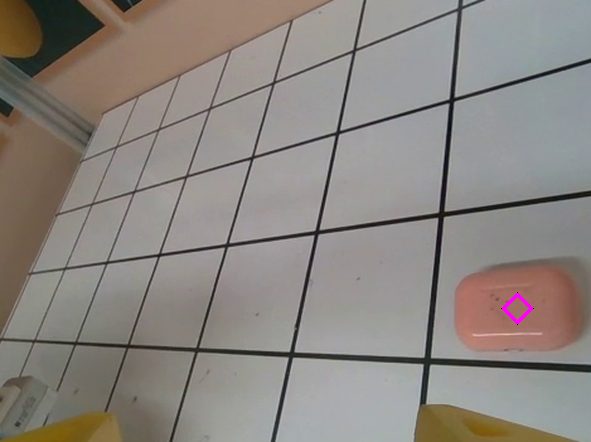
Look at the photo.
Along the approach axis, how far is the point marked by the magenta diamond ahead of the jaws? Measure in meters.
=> 0.145
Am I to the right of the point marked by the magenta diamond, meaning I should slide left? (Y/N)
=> N.
